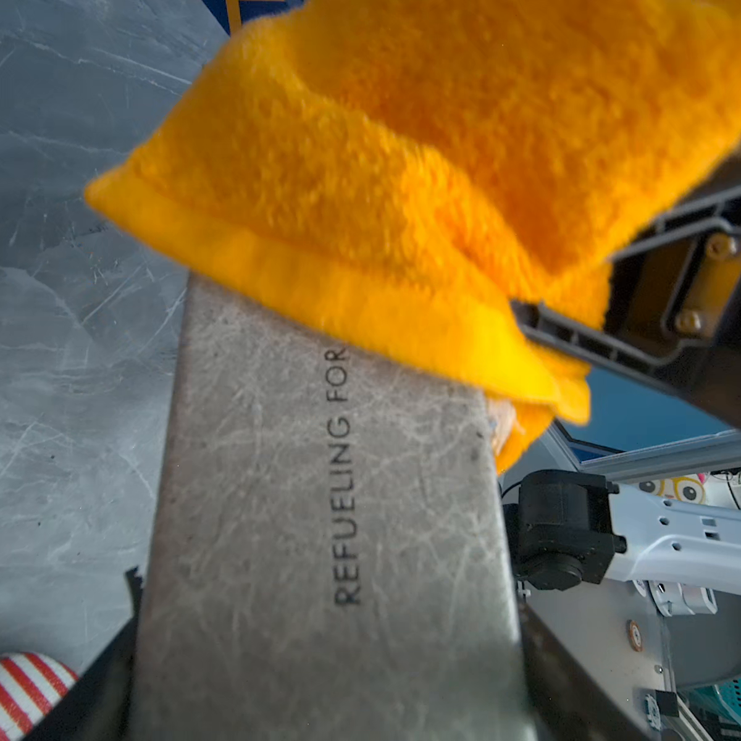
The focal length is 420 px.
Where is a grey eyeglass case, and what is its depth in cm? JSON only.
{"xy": [320, 514], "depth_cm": 7.4}
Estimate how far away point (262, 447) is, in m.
0.08
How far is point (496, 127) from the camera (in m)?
0.08
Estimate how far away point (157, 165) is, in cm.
10.0
